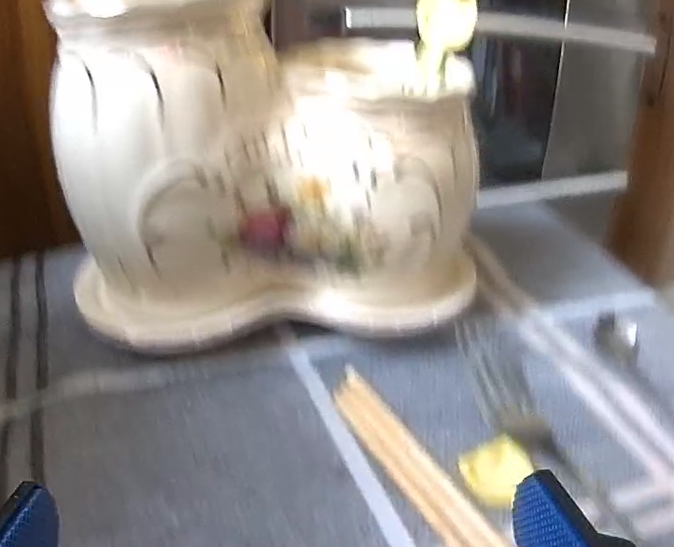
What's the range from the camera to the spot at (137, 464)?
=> The depth of the spot at (137, 464) is 191 mm.
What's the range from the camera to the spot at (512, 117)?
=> The depth of the spot at (512, 117) is 682 mm.
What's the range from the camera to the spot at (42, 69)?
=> The depth of the spot at (42, 69) is 415 mm.
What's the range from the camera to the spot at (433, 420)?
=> The depth of the spot at (433, 420) is 220 mm.
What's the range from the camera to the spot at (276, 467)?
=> The depth of the spot at (276, 467) is 196 mm.
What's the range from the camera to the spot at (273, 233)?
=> The depth of the spot at (273, 233) is 216 mm.
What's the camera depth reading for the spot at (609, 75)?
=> The estimated depth of the spot at (609, 75) from the camera is 713 mm.
